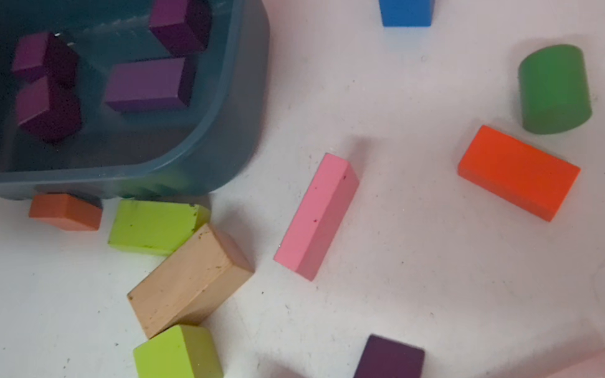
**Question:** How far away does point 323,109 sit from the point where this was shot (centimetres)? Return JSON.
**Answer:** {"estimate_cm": 27.0}

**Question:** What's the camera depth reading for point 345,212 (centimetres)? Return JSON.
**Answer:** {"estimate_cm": 23.9}

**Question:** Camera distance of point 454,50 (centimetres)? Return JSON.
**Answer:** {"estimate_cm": 25.4}

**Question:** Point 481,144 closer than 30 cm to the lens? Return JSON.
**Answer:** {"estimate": true}

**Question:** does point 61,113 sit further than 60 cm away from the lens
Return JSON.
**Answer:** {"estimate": false}

